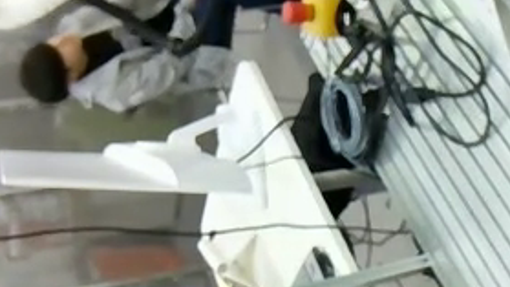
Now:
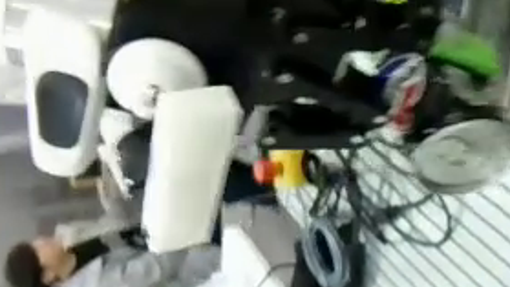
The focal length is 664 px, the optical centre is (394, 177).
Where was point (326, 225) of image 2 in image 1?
[350, 88]
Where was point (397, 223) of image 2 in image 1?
[429, 108]
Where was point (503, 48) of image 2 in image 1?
out of view
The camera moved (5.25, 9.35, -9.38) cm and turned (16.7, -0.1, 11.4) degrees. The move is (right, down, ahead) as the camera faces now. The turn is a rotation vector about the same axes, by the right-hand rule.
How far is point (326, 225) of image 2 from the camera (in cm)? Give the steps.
In image 1: (350, 88)
Lens distortion: small
Without the rotation = (350, 88) rotated by (-16.7, 0.1, -11.4) degrees = (354, 292)
Parallax in y = 292 - 225 = 67 px
Pixels from centre = 292 - 177 = 115 px
Depth = (focal length × move down - pixels from centre × move ahead) / parallax = (664 × 9.35 - 115 × (-9.38)) / 67 = (6208.4 - (-1078.7)) / 67 = 7287.1 / 67 = 108.8 cm
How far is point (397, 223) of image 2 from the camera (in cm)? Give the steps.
In image 1: (429, 108)
Lens distortion: small
Without the rotation = (429, 108) rotated by (-16.7, 0.1, -11.4) degrees = (436, 296)
Parallax in y = 296 - 223 = 73 px
Pixels from centre = 296 - 177 = 119 px
Depth = (focal length × move down - pixels from centre × move ahead) / parallax = (664 × 9.35 - 119 × (-9.38)) / 73 = (6208.4 - (-1116.22)) / 73 = 7324.62 / 73 = 100.3 cm
